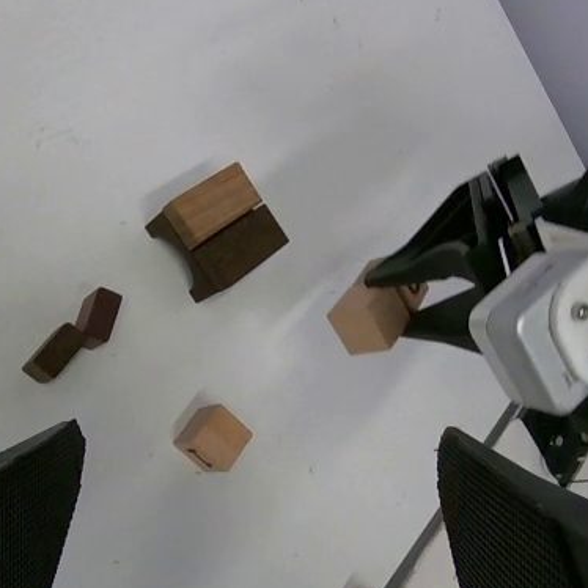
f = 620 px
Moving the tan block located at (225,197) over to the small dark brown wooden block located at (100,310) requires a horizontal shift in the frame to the left.
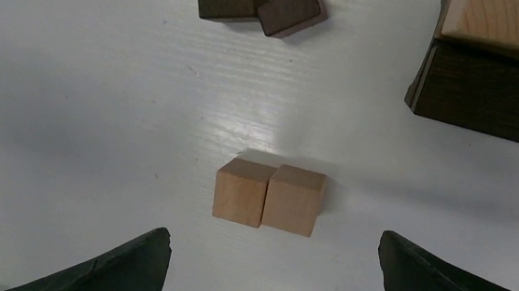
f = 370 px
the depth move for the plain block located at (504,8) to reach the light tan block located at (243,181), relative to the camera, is farther
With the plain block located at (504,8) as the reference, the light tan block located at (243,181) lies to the left in the picture.
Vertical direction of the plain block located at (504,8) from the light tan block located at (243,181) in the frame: up
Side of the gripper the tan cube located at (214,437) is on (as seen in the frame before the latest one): left
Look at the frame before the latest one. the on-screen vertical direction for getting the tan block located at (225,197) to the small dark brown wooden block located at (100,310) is down
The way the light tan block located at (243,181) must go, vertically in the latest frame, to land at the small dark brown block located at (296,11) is up.
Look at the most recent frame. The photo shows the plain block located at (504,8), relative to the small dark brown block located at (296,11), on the right.
